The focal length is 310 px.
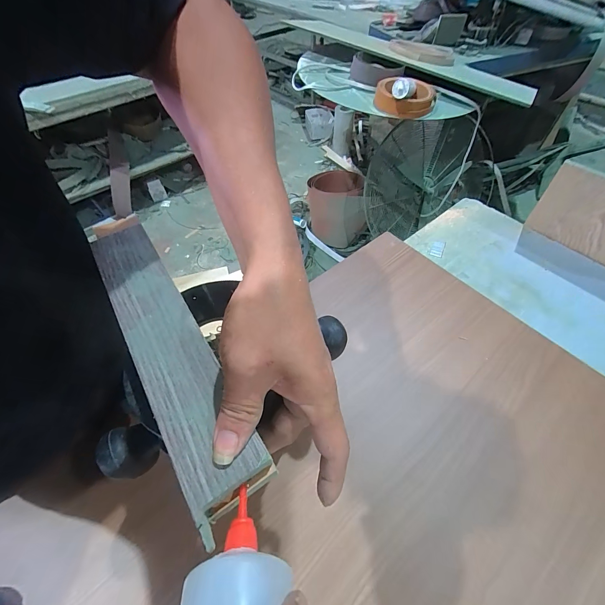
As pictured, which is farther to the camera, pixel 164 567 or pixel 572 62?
pixel 572 62

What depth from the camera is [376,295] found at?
633 mm

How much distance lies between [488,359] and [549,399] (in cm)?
10.3

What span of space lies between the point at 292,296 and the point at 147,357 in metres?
0.13

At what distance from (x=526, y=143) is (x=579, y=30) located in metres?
0.68

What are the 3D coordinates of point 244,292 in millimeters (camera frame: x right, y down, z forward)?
(-35, -6, 184)

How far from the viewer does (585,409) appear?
49.2cm

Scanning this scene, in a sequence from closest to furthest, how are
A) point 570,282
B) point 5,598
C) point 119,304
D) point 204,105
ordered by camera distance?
point 204,105 → point 119,304 → point 5,598 → point 570,282

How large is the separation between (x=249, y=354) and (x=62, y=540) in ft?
1.53

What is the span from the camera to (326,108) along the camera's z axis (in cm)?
237.4

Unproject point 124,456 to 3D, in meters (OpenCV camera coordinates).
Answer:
(-0.165, 0.143, 0.285)

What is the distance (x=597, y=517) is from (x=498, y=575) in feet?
0.54

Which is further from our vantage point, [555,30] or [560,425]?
[555,30]

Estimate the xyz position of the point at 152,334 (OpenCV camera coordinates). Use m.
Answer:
(-0.119, 0.025, 0.245)

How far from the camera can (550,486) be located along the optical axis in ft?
1.42

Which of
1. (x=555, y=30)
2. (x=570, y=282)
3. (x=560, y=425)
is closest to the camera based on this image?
(x=560, y=425)

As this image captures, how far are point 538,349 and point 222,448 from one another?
589mm

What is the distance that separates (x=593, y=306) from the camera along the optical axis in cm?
68.5

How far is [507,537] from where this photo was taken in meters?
0.39

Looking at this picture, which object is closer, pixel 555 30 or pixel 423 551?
pixel 423 551

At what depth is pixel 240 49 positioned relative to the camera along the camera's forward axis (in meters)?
0.22

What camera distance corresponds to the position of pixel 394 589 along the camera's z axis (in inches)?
14.70

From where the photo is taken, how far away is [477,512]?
41.0 cm
